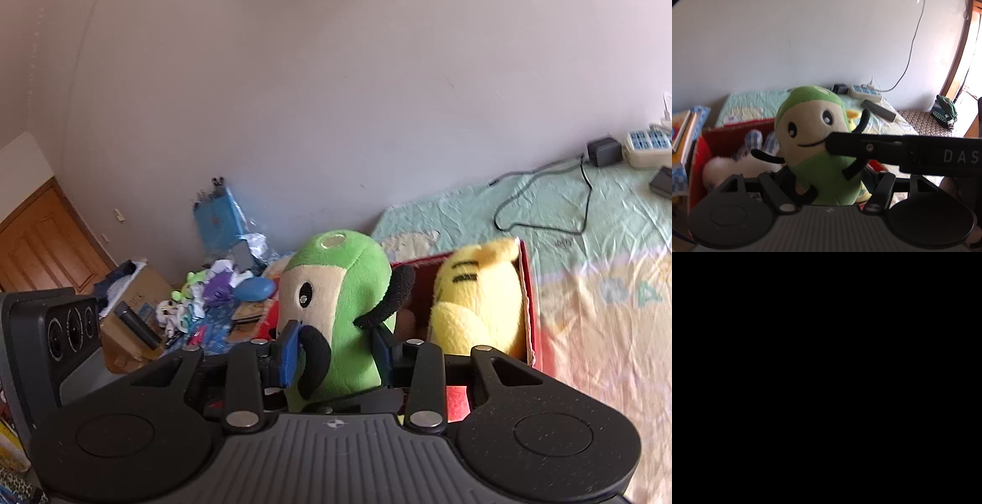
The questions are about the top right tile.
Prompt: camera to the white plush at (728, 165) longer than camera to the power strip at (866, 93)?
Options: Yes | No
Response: No

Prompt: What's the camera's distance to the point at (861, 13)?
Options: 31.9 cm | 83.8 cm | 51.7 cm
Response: 51.7 cm

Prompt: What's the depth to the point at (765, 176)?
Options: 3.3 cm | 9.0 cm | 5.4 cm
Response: 9.0 cm

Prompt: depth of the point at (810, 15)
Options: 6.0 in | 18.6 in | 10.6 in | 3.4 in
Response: 18.6 in

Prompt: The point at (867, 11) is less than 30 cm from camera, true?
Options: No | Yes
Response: No

